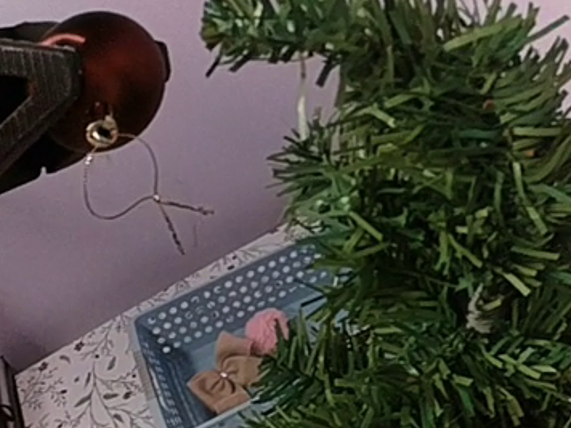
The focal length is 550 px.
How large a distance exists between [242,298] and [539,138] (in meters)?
0.58

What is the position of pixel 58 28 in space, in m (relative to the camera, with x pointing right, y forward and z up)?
(-0.076, 0.164, 0.061)

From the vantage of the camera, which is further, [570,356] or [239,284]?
[239,284]

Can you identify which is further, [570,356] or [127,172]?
[127,172]

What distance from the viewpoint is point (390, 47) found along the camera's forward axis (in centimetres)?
11.3

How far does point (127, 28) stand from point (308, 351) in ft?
0.40

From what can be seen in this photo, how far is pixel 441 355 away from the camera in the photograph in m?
0.14

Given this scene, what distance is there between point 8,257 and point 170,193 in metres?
0.27

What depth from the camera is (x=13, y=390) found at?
71.2 centimetres

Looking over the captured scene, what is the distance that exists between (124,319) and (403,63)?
2.410 ft

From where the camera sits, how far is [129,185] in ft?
2.64

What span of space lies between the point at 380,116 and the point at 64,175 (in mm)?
715

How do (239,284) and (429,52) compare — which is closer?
(429,52)

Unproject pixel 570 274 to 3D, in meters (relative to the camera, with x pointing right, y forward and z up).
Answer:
(0.075, 0.130, -0.016)

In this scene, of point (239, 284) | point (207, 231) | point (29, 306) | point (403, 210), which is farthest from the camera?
point (207, 231)

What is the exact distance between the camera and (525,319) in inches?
5.47

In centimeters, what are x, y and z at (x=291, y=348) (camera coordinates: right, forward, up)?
(0.1, 18.9, -4.7)

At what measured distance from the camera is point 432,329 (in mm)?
151

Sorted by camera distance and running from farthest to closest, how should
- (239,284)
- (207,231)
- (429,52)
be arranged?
(207,231)
(239,284)
(429,52)

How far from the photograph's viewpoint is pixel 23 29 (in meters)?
0.21

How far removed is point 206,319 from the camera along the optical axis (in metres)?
0.66

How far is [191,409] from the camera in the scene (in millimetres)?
569

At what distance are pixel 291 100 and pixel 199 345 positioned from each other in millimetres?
430
